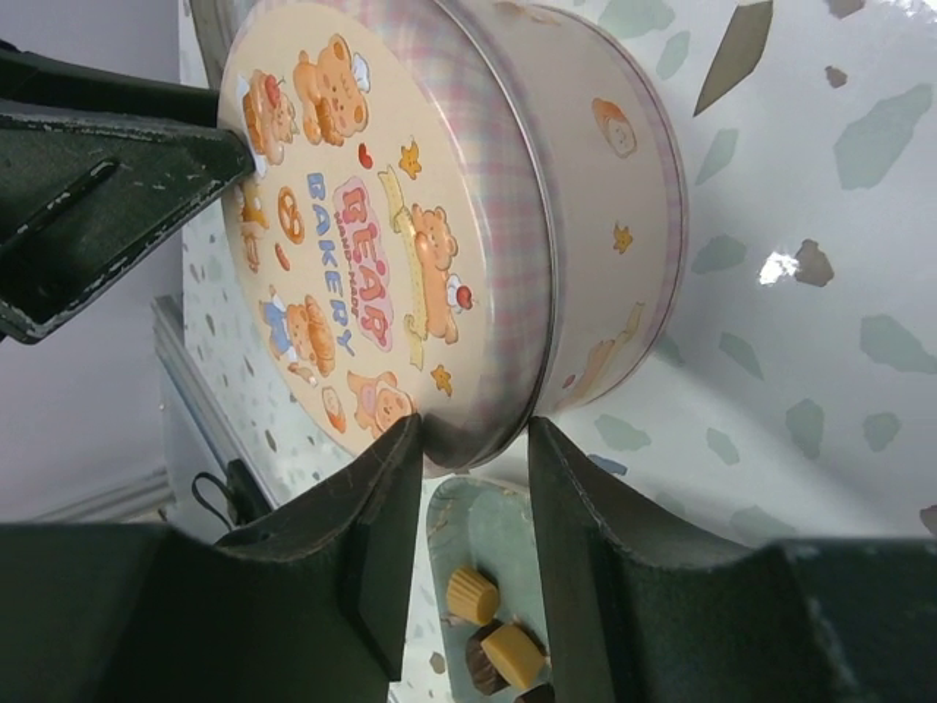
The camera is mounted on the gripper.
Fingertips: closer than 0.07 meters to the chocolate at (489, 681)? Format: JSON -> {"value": false}
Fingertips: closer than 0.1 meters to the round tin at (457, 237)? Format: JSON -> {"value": true}
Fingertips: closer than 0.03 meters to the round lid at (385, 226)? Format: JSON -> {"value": false}
